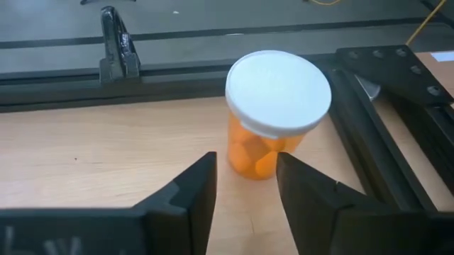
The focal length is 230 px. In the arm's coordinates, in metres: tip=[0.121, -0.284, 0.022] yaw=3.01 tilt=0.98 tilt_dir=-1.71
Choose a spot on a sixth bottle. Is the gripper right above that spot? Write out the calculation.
Sixth bottle: pixel (277, 114)
Spot straight below the gripper: (243, 193)
Gap right in the picture ~ 0.010 m
Gap up in the picture ~ 0.010 m
Picture right, in the arm's axes = (cos(yaw), sin(yaw)) = (cos(3.01), sin(3.01)) = (-0.991, 0.131)
Picture up, in the arm's axes = (-sin(yaw), cos(yaw)) = (-0.131, -0.991)
Move = gap right * picture right + gap up * picture up = 0.010 * (-0.991, 0.131) + 0.010 * (-0.131, -0.991) = (-0.011, -0.009) m
New position = tip + move = (0.121, -0.284) + (-0.011, -0.009) = (0.110, -0.293) m
Length of the move = sqrt((-0.011)**2 + (-0.009)**2) = 0.014 m
Lined up (within 0.02 m)? 0.014 < 0.02, so yes
